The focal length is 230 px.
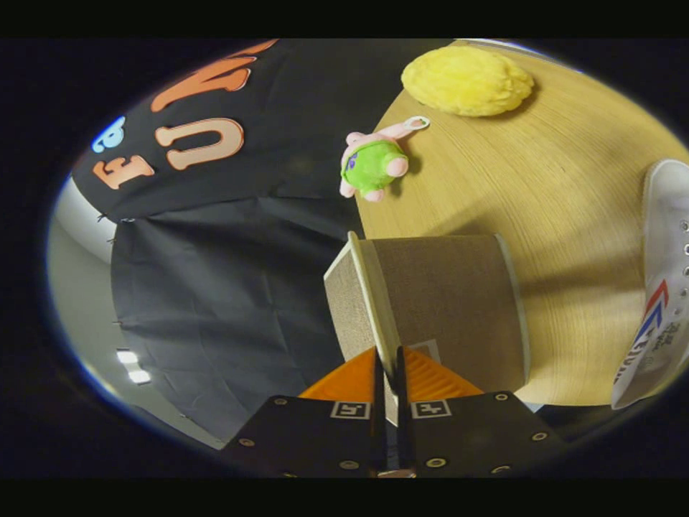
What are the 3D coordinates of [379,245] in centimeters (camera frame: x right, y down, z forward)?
(2.3, -1.0, 15.7)

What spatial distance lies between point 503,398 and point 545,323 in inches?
7.44

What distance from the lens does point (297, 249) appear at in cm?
110.1

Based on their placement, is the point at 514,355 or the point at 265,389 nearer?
the point at 514,355

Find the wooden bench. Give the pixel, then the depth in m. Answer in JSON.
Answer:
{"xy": [554, 179], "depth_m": 0.146}

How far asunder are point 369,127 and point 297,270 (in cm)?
74.5

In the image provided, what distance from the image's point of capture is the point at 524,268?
0.203 meters

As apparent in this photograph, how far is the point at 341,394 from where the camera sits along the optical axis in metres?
0.088

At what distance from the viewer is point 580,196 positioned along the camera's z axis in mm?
120

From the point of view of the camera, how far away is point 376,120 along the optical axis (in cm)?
61.8

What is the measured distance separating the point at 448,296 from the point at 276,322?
0.924 m

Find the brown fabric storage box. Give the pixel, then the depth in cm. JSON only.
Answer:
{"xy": [450, 305], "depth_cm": 16.3}

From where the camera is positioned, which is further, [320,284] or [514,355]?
[320,284]

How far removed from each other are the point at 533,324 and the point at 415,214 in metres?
0.304

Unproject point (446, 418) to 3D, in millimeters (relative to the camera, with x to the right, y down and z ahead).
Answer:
(32, 64, 57)

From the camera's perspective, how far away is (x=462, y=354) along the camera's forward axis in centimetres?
15.4

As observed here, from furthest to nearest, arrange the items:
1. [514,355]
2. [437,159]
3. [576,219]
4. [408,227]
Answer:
[408,227], [437,159], [514,355], [576,219]

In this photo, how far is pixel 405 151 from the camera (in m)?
0.397

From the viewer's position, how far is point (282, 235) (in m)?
1.083
